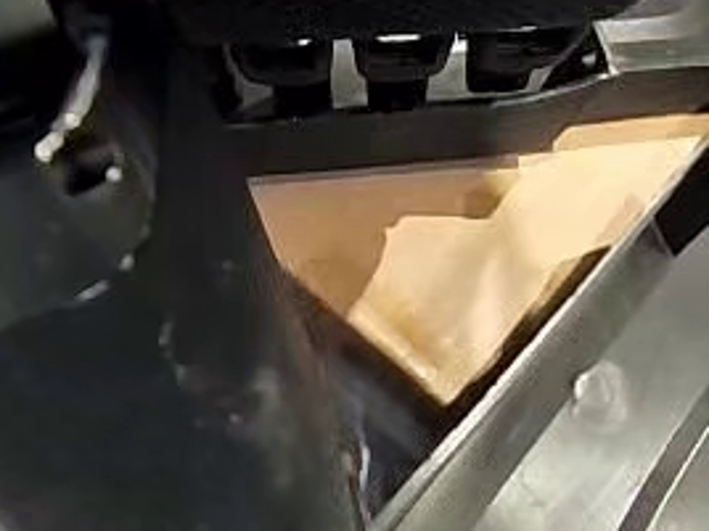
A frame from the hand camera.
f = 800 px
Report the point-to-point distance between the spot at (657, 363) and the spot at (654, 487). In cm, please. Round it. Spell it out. three centimetres
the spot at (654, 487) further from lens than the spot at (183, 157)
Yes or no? yes
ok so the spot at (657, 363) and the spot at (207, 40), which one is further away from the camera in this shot the spot at (657, 363)
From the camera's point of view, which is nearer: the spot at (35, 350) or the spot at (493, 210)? the spot at (35, 350)
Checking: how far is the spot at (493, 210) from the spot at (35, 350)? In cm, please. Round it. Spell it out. thirteen centimetres
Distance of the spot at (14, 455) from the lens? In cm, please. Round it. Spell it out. six centimetres
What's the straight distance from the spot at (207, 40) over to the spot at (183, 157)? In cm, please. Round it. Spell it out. two centimetres
